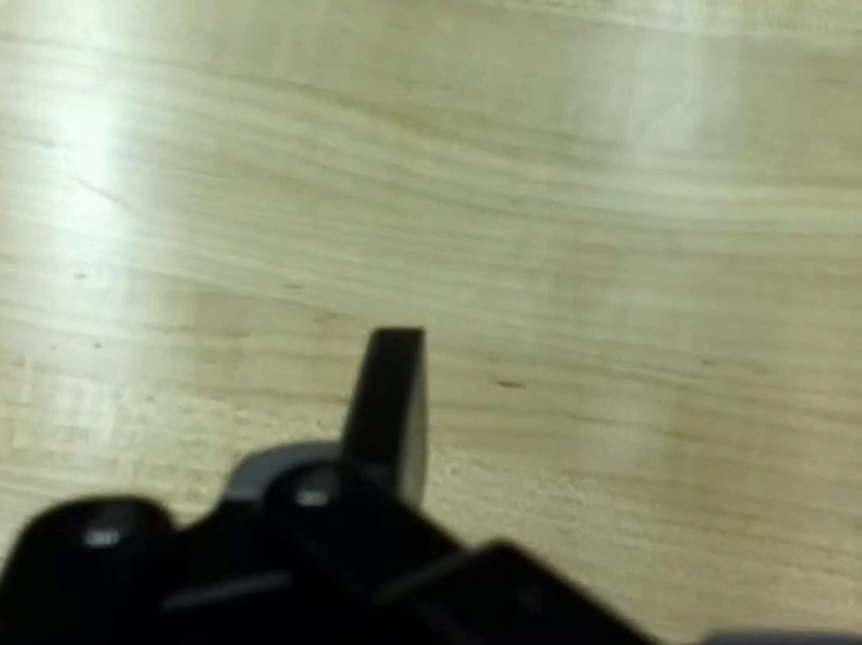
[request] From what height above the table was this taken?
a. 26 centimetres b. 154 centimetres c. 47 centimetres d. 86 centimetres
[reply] a
